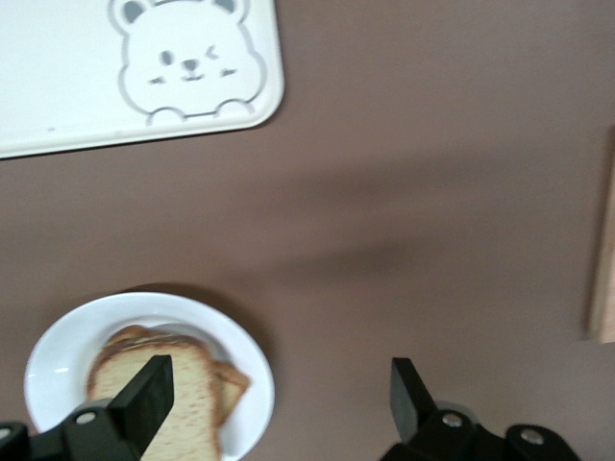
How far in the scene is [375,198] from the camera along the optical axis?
34.9 cm

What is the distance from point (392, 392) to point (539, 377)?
1.267 feet

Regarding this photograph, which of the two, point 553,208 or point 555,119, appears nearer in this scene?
point 555,119

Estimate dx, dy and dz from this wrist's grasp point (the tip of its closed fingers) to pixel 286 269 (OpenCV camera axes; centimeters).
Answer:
(-1.2, -2.3, 19.9)

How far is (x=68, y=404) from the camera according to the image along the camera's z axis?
1.154ft

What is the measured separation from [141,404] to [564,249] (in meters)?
0.416

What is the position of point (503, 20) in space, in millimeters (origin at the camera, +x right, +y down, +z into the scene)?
(165, -180, 314)

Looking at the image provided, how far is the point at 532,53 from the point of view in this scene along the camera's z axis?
1.061 ft

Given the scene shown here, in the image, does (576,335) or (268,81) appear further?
(576,335)

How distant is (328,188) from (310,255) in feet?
0.221

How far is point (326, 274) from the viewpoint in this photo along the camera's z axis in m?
0.368

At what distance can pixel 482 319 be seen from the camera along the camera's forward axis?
1.312 ft

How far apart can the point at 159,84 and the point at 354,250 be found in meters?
0.225

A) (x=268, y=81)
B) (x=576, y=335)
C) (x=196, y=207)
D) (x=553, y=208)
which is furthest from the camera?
(x=576, y=335)

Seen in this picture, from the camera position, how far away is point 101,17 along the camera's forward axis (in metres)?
0.283

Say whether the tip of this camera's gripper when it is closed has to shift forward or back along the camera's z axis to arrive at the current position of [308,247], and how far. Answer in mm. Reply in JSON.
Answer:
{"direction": "forward", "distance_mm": 194}

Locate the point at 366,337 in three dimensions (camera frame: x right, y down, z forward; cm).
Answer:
(6.0, 11.2, 39.4)

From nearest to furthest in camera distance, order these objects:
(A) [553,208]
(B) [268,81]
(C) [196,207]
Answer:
(B) [268,81], (C) [196,207], (A) [553,208]

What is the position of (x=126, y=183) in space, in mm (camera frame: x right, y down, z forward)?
(-161, -42, 325)

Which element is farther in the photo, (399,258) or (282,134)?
(399,258)

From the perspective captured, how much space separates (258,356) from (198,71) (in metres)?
0.256

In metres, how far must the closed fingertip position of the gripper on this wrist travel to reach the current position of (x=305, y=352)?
0.239

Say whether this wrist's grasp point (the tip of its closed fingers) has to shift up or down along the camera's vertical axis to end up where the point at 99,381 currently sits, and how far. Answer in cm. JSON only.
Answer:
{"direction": "down", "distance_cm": 7.1}

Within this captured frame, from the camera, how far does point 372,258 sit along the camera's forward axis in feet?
1.205

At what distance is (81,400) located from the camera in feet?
1.170

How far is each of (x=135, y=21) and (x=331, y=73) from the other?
6.24 inches

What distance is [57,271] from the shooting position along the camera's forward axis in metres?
0.341
